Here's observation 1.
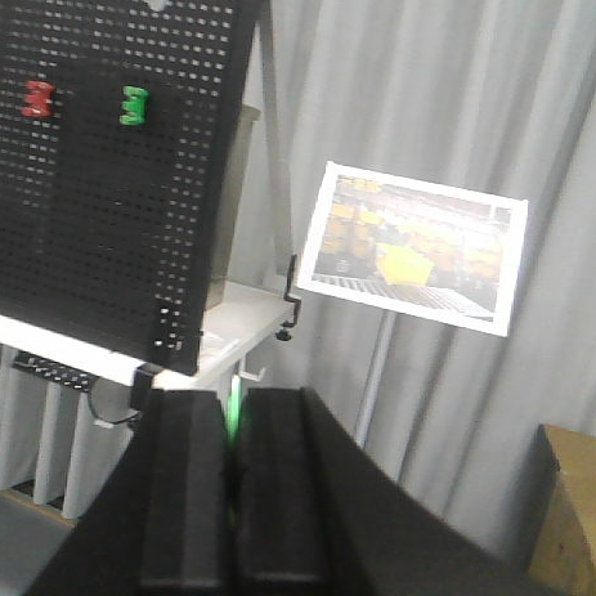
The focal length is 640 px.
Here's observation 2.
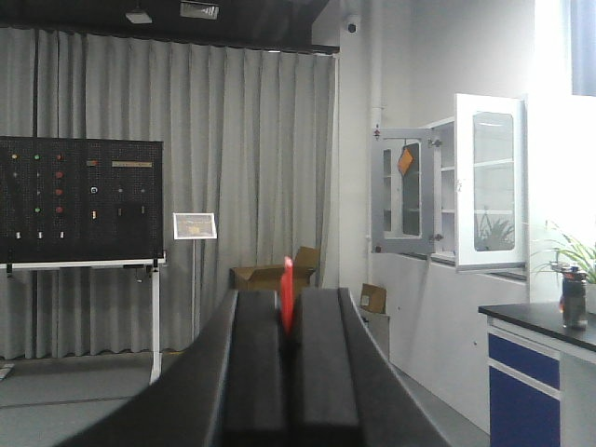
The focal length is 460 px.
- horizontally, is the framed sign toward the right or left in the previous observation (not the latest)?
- Right
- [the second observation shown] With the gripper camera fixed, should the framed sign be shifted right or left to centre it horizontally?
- Right
